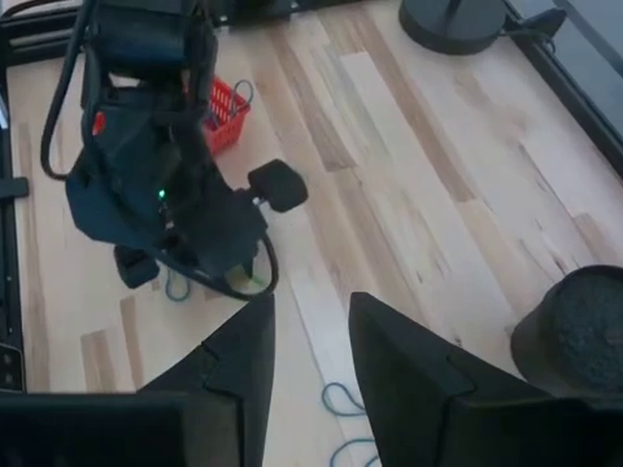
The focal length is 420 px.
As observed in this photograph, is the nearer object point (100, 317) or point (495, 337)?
point (100, 317)

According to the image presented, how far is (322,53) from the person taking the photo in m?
0.614

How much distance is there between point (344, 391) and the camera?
0.413m

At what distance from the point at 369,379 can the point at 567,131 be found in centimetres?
62.6

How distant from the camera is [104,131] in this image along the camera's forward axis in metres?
0.253

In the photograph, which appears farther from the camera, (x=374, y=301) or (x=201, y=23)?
(x=201, y=23)

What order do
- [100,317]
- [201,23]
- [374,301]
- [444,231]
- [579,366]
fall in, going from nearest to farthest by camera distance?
[374,301] < [201,23] < [579,366] < [100,317] < [444,231]

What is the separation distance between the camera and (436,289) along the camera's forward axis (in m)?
0.472

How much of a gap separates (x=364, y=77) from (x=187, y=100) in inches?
15.15

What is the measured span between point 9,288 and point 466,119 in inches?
23.27

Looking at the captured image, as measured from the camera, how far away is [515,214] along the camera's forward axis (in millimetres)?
528

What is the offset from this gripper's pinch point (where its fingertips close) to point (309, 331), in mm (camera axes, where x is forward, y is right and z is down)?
(325, -4, 81)

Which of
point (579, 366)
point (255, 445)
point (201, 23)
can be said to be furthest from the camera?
point (579, 366)

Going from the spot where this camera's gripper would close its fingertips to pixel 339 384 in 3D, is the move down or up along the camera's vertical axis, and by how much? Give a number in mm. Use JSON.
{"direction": "down", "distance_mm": 129}

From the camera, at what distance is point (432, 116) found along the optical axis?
1.914ft

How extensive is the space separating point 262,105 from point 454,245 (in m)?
0.300

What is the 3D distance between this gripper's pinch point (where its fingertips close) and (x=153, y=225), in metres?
0.197

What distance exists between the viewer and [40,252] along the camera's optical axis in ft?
1.422

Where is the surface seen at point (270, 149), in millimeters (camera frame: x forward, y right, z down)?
(528, -53, -105)

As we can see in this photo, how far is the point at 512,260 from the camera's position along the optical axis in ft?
1.640

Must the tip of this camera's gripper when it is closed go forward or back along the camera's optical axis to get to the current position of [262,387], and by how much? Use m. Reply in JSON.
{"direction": "back", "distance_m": 0.031}

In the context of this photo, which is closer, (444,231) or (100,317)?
(100,317)

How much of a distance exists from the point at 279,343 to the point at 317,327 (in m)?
0.042

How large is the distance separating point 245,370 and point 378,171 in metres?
0.487

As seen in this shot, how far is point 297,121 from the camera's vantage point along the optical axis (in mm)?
553

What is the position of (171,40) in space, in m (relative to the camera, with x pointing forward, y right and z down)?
(0.257, -0.088, -0.121)

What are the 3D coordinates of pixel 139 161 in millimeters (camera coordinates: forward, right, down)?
(255, -108, -45)
